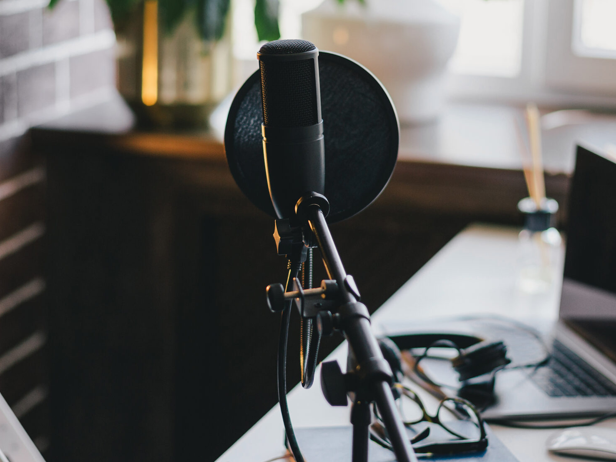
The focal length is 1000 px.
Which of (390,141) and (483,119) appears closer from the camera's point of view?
(390,141)

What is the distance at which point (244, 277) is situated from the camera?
6.36 ft

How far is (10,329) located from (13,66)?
49cm

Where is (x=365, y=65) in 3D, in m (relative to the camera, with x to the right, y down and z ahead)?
(0.11, -0.31, 1.85)

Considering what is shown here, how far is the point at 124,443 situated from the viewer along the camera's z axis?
2.00 metres

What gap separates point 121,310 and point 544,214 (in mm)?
874

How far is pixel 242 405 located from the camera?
1990mm

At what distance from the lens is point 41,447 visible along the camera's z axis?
6.58 ft

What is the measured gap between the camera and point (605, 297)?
125 centimetres

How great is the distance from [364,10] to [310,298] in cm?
126

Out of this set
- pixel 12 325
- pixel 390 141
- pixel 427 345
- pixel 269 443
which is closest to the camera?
pixel 390 141

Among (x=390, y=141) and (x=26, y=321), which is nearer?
(x=390, y=141)

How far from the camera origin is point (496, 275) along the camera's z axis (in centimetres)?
151

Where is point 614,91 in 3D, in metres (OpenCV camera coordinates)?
(0.64, -0.29, 2.08)

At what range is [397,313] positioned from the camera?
134 centimetres

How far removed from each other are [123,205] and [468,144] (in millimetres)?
657

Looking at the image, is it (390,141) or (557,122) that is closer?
(390,141)

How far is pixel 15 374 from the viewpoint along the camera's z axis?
1890 mm

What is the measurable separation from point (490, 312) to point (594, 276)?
0.50 ft

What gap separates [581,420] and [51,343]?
121 centimetres

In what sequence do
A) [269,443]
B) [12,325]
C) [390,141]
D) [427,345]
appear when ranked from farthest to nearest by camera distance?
1. [12,325]
2. [427,345]
3. [269,443]
4. [390,141]

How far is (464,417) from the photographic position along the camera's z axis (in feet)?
3.45

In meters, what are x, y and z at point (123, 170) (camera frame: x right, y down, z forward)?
(-0.35, -0.11, 1.87)
